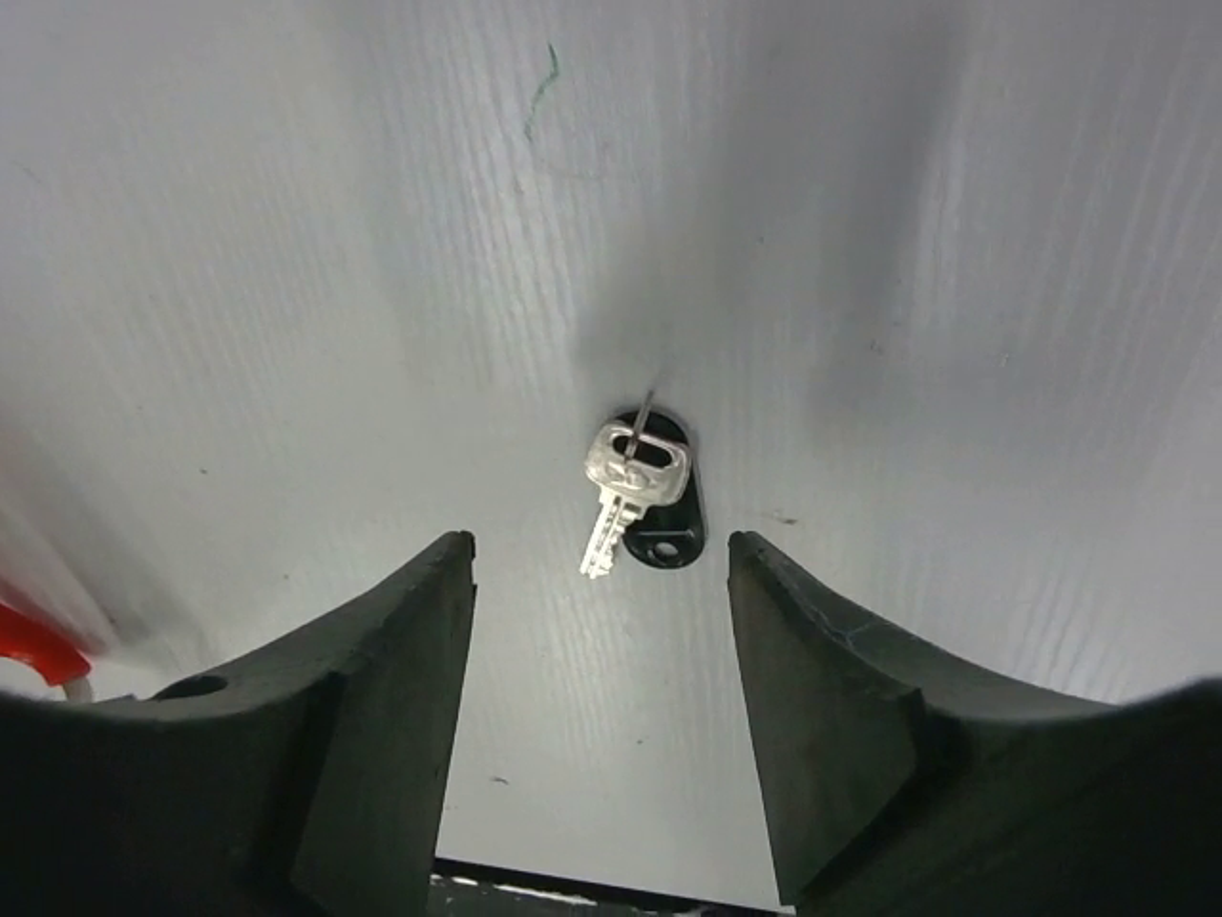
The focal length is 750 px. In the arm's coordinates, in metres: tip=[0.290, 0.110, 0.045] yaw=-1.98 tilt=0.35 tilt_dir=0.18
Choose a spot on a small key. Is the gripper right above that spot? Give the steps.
Small key: pixel (634, 486)
Spot straight below the gripper: (632, 448)
Error right in the image: about 0.001 m
Error up in the image: about -0.012 m
Image right, in the arm's axes = (cos(yaw), sin(yaw)) = (cos(-1.98), sin(-1.98)) = (-0.398, -0.917)
Image up, in the arm's axes = (-sin(yaw), cos(yaw)) = (0.917, -0.398)
Move = error right * image right + error up * image up = 0.001 * (-0.398, -0.917) + (-0.012) * (0.917, -0.398) = (-0.011, 0.004) m
Target = tip + move = (0.290, 0.110) + (-0.011, 0.004) = (0.279, 0.114) m
Distance to move = sqrt((-0.011)^2 + 0.004^2) = 0.012 m
Lined up (within 0.02 m)? 0.012 < 0.02, so yes
